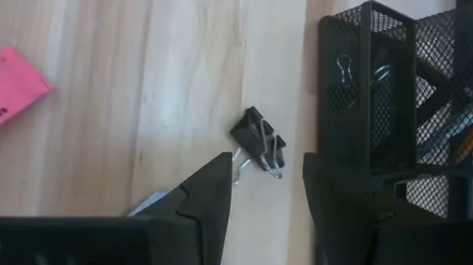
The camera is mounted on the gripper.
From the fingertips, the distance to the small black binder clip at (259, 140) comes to 0.04 metres.
